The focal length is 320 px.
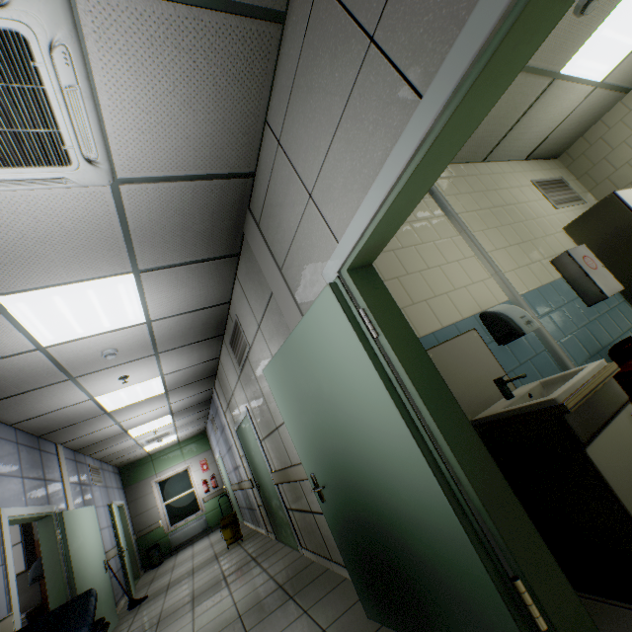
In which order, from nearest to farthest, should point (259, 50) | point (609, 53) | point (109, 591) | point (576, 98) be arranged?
point (259, 50) → point (609, 53) → point (576, 98) → point (109, 591)

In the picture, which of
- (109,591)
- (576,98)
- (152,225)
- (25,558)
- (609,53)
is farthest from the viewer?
(109,591)

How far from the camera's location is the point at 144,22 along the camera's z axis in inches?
57.4

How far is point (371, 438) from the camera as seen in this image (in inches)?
71.8

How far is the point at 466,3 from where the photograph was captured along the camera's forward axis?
0.96 meters

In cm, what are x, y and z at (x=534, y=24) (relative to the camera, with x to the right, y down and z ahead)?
(63, -84, 91)

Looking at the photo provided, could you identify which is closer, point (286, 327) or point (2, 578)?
point (286, 327)

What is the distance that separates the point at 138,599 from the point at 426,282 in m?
8.37

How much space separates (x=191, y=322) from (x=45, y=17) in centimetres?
321

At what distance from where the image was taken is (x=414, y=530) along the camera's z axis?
1.70 metres

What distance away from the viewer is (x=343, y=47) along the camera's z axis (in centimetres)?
142

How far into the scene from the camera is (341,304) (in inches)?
70.9

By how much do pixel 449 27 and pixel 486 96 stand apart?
0.80 feet

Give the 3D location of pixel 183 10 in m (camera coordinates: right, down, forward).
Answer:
(-0.62, -1.43, 1.48)

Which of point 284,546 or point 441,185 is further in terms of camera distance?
point 284,546

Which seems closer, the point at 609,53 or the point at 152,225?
the point at 152,225

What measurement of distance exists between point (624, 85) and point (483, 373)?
443 centimetres

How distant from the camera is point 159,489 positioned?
11.2m

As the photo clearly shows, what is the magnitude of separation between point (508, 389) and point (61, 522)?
6618mm

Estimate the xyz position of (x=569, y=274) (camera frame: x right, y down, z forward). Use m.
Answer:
(2.59, -0.43, 3.23)

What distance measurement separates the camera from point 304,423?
2477 millimetres

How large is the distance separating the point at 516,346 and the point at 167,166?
9.65 ft

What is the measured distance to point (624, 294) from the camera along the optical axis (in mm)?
3439
